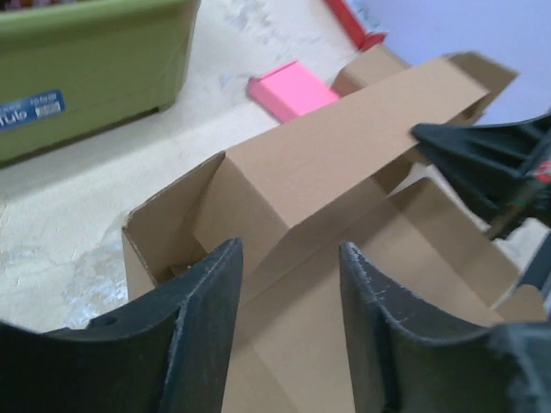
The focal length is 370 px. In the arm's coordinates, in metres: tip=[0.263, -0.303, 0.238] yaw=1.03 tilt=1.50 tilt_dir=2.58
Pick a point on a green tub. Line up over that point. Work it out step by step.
Green tub: pixel (88, 66)
Going straight down, the gripper lands at: (224, 365)
Offset right in the image ≈ -0.152 m
Offset up in the image ≈ 0.192 m
Image right, in the arm's axes = (cos(yaw), sin(yaw)) = (cos(1.03), sin(1.03)) = (0.515, 0.857)
Image up, in the arm's axes = (-sin(yaw), cos(yaw)) = (-0.857, 0.515)
Move = offset right * image right + offset up * image up = -0.152 * (0.515, 0.857) + 0.192 * (-0.857, 0.515) = (-0.243, -0.031) m
Target = tip + move = (0.263, -0.303) + (-0.243, -0.031) = (0.020, -0.334) m
Length of the move = sqrt((-0.243)^2 + (-0.031)^2) = 0.245 m
Lined up before moving (within 0.02 m)? 0.245 >= 0.02, so no
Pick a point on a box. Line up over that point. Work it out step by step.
Box: pixel (297, 191)
Going straight down, the gripper lands at: (224, 365)
Offset right in the image ≈ 0.012 m
Offset up in the image ≈ 0.057 m
Image right, in the arm's axes = (cos(yaw), sin(yaw)) = (cos(1.03), sin(1.03)) = (0.515, 0.857)
Image up, in the arm's axes = (-sin(yaw), cos(yaw)) = (-0.857, 0.515)
Move = offset right * image right + offset up * image up = 0.012 * (0.515, 0.857) + 0.057 * (-0.857, 0.515) = (-0.043, 0.040) m
Target = tip + move = (0.263, -0.303) + (-0.043, 0.040) = (0.220, -0.263) m
Length of the move = sqrt((-0.043)^2 + 0.040^2) = 0.059 m
Lined up before moving (within 0.02 m)? 0.059 >= 0.02, so no
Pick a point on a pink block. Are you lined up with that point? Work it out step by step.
Pink block: pixel (288, 91)
Going straight down, the gripper lands at: (224, 365)
Offset right in the image ≈ 0.036 m
Offset up in the image ≈ 0.326 m
Image right, in the arm's axes = (cos(yaw), sin(yaw)) = (cos(1.03), sin(1.03)) = (0.515, 0.857)
Image up, in the arm's axes = (-sin(yaw), cos(yaw)) = (-0.857, 0.515)
Move = offset right * image right + offset up * image up = 0.036 * (0.515, 0.857) + 0.326 * (-0.857, 0.515) = (-0.261, 0.199) m
Target = tip + move = (0.263, -0.303) + (-0.261, 0.199) = (0.002, -0.104) m
Length of the move = sqrt((-0.261)^2 + 0.199^2) = 0.328 m
Lined up (within 0.02 m)? 0.328 >= 0.02, so no
